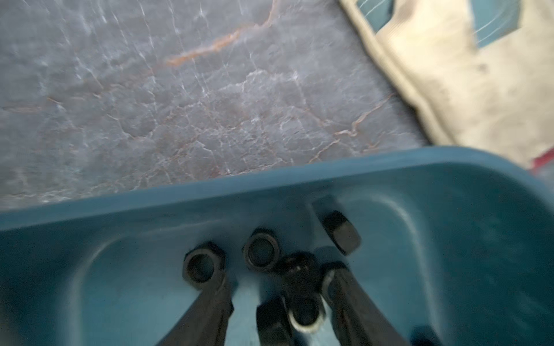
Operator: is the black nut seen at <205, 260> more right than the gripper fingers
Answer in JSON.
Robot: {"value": false}
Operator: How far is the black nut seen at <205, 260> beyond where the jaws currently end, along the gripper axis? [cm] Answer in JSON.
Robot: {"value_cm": 2}
